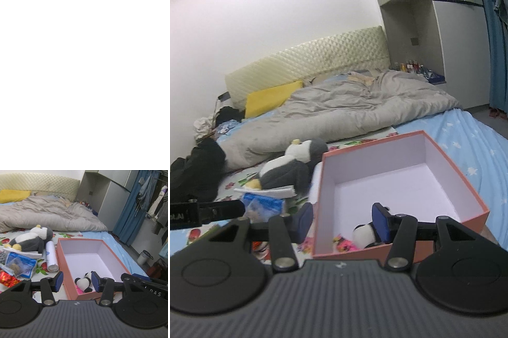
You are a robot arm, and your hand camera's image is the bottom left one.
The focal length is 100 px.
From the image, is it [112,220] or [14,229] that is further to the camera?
[112,220]

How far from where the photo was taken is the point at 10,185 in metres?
1.026

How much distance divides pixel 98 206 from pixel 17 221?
69.27 inches

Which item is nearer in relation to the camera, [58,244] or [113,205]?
[58,244]

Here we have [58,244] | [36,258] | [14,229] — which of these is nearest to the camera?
[36,258]

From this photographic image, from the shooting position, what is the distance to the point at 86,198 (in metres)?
2.009

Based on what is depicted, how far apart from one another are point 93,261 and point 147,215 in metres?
1.468

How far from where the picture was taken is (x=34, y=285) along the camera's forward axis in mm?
86

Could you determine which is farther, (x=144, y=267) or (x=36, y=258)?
(x=144, y=267)

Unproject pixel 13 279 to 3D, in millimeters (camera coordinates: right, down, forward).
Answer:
(-296, 111, 316)

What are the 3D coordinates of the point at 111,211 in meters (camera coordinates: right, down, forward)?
(0.643, -0.988, 2.037)

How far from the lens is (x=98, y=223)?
108.6cm

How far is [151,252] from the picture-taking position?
1.868m

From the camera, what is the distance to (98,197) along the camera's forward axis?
187.5 centimetres

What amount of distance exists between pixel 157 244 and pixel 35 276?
2308 millimetres

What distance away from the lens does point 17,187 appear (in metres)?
1.132

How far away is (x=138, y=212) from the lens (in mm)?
1757

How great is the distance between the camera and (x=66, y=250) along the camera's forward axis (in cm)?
59.0

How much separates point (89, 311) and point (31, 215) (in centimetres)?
79.8

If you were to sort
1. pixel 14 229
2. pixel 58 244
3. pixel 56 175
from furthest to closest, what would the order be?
pixel 56 175 > pixel 14 229 > pixel 58 244

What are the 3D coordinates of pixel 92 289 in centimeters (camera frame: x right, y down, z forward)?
(4.5, 17.5, 45.7)

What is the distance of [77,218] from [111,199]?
4.354 feet

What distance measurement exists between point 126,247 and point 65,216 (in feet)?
6.089
